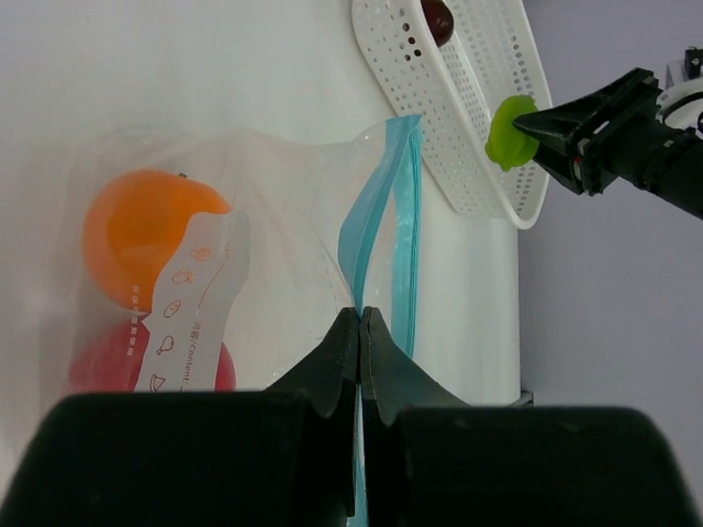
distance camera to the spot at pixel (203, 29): 29 cm.
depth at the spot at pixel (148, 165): 26 cm.
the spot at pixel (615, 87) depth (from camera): 40 cm.
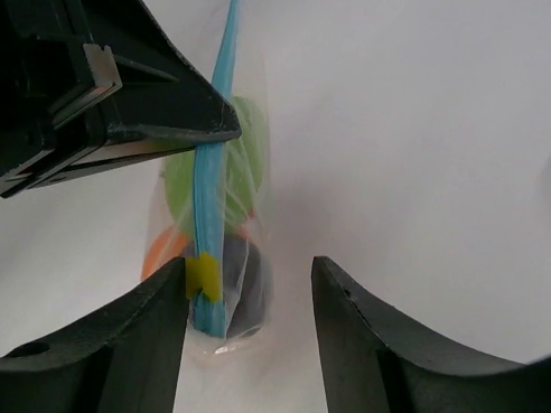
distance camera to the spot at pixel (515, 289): 35 cm.
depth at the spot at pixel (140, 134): 12 cm.
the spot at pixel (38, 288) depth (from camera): 39 cm.
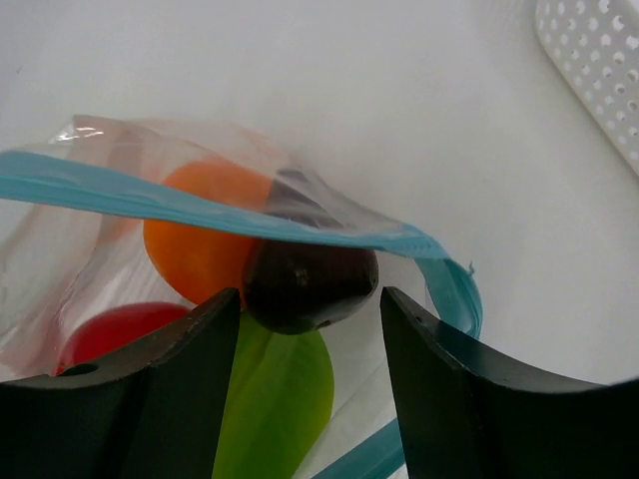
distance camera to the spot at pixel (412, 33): 27 cm.
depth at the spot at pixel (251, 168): 25 cm.
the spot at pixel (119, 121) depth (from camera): 26 cm.
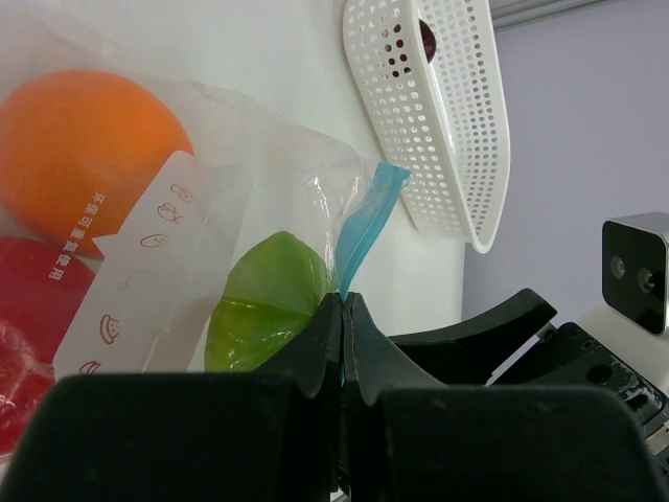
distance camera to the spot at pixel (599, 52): 67 cm.
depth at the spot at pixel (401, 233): 50 cm.
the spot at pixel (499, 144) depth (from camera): 60 cm.
